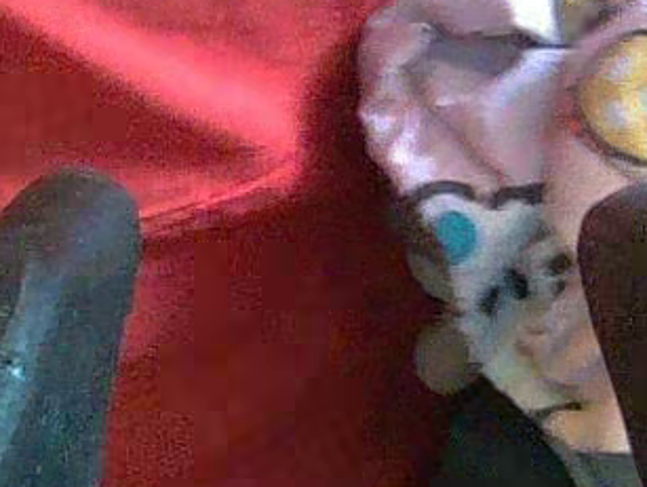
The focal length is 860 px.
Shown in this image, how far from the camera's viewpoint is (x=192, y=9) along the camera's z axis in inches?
11.86

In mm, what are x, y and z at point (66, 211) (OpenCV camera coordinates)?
(-26, -3, 86)

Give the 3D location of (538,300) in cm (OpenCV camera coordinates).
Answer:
(10.1, 2.7, 40.6)

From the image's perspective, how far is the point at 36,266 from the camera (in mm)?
75

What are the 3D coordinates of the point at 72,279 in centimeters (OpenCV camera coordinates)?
(-2.3, 0.3, 7.6)

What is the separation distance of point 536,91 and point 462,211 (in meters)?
0.07

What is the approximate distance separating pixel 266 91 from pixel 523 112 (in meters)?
0.12

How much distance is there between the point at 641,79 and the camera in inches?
14.64

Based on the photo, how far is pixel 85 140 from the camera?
12.23 inches

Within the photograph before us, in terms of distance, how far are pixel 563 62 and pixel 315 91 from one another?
0.392 feet

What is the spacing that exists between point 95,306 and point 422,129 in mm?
347

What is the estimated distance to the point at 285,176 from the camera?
41.7cm

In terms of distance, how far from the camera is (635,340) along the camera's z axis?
0.306ft

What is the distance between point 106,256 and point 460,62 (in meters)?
0.36

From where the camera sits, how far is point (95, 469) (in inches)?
3.32

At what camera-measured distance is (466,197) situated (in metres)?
0.40

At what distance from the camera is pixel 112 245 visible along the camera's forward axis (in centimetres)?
8.9

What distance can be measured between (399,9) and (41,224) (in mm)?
367
